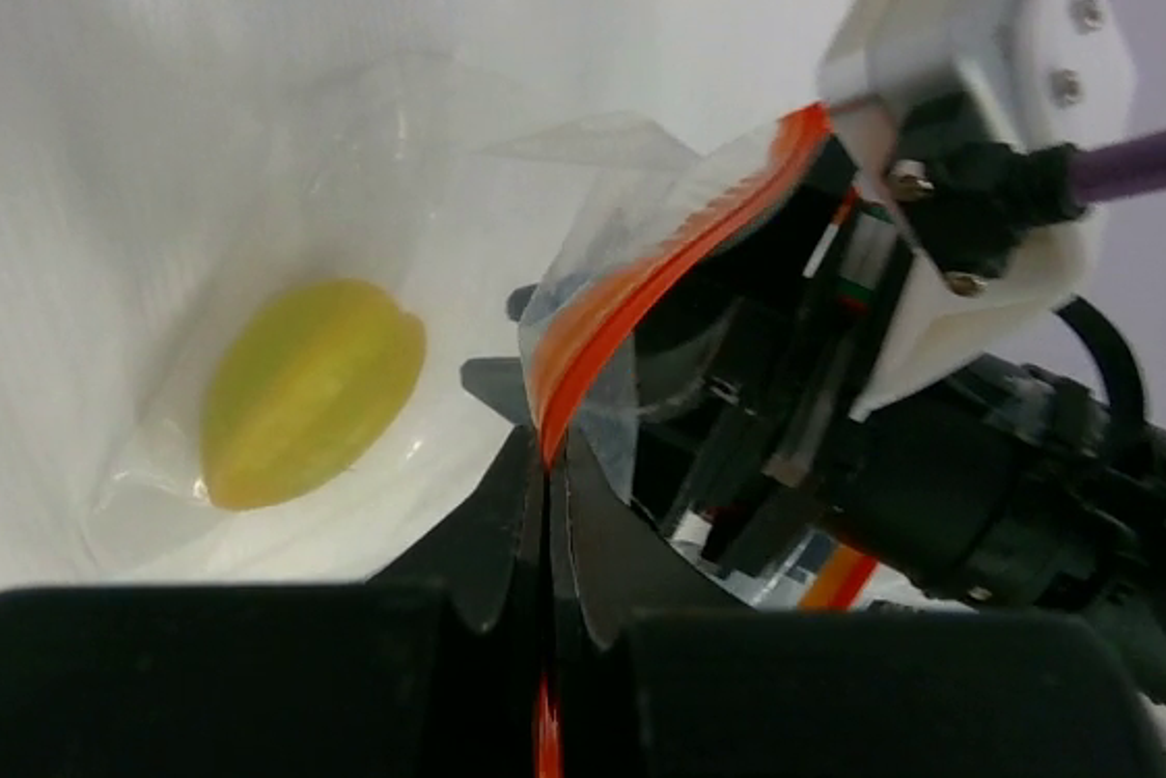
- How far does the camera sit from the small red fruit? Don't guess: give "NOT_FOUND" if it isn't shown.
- NOT_FOUND
